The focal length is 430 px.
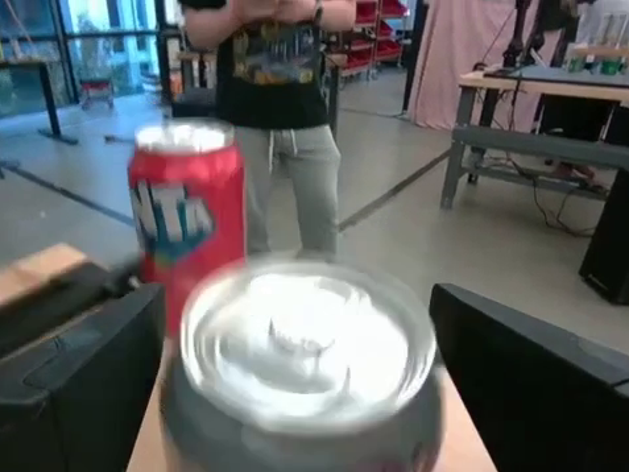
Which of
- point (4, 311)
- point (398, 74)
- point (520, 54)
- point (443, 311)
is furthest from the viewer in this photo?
point (398, 74)

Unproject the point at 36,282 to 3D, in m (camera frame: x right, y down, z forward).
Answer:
(-0.375, 0.063, 0.539)

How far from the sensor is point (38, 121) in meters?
3.730

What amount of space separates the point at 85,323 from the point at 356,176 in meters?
3.352

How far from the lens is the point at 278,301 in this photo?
95 mm

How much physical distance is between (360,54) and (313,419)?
5749 mm

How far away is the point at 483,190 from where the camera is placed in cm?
316.7

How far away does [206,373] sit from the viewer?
0.251 ft

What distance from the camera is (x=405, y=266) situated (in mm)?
2222

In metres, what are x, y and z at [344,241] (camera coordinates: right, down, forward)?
(0.163, 0.032, 2.444)

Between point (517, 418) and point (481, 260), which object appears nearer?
point (517, 418)

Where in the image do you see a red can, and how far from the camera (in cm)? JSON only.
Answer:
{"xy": [190, 208], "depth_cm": 21.7}

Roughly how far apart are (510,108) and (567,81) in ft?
1.939

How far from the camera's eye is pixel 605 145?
234.8 cm

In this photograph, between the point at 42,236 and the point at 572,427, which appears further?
the point at 42,236

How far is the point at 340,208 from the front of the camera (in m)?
2.820

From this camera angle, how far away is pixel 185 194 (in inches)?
8.38

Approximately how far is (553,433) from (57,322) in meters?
0.516
